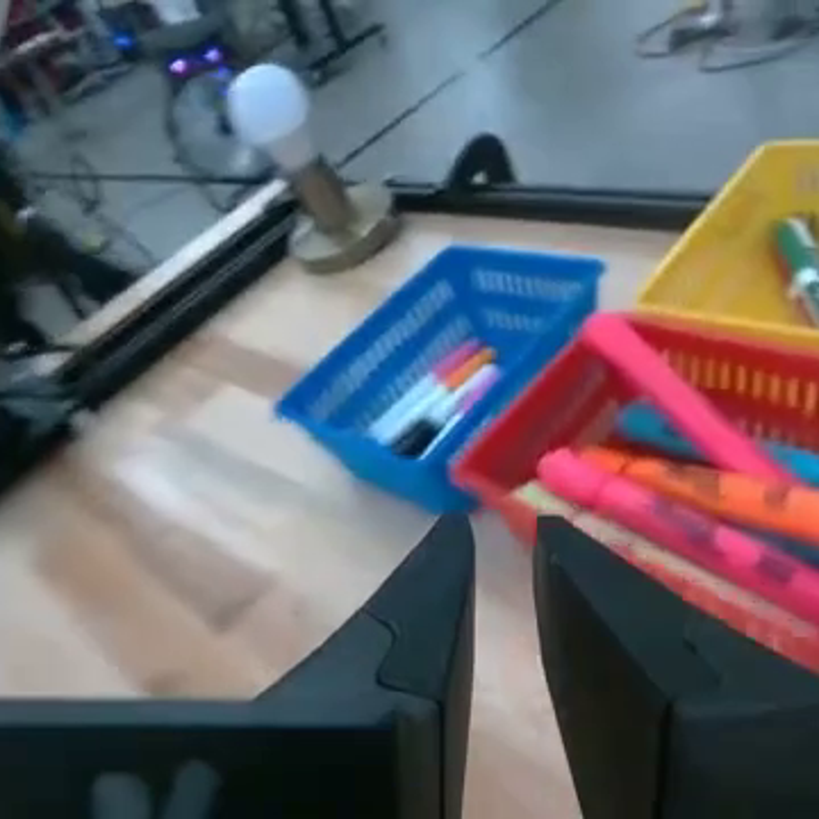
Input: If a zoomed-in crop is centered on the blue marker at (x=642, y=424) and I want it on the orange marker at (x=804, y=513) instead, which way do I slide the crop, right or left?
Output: right
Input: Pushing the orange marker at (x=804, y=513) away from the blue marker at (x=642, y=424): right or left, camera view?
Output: right
